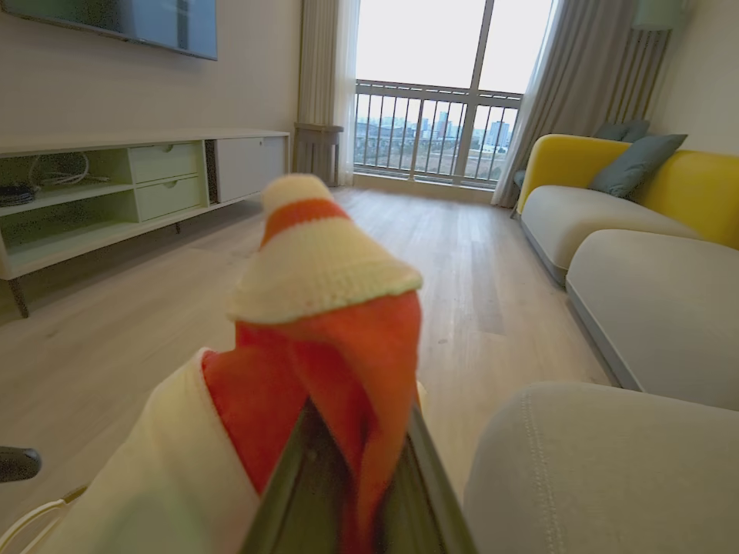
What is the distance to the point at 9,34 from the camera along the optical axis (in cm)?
125.2

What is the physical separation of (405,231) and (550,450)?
2.227m

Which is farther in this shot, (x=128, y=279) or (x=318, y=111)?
(x=318, y=111)

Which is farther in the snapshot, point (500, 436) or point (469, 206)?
point (469, 206)

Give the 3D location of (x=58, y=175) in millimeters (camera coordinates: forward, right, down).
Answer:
(1438, -1222, -400)

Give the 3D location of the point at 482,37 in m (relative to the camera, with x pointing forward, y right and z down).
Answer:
(3.806, 1.122, -2.387)

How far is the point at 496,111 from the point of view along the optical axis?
3.960m

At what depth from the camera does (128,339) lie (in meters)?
1.128

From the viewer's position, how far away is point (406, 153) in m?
4.184

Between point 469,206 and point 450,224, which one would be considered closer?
point 450,224

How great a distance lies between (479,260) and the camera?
2149 millimetres

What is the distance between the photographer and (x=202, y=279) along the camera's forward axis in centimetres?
156.3

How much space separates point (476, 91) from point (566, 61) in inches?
33.59

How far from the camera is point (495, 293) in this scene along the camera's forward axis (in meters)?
1.738

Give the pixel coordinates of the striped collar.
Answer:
(320, 269)

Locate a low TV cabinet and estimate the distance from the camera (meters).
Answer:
(58, 191), 1.287 meters

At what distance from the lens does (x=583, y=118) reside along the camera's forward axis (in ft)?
11.540

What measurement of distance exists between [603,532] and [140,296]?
1.501 m

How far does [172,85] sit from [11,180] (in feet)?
3.538
